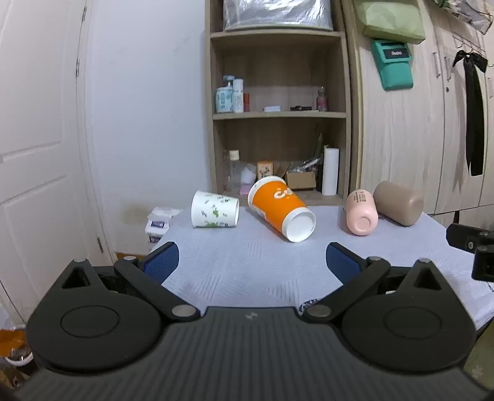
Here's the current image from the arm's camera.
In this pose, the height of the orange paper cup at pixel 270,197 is 8.0 centimetres.
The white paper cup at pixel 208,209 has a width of 8.9 centimetres.
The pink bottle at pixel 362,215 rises 6.1 centimetres from the table.
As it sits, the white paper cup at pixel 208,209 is 6.3 centimetres tall.
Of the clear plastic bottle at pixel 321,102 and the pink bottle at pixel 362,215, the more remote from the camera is the clear plastic bottle.
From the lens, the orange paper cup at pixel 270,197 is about 42.8 centimetres away.
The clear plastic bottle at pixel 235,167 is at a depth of 97.2 centimetres.
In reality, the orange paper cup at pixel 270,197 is 7.0 centimetres wide.
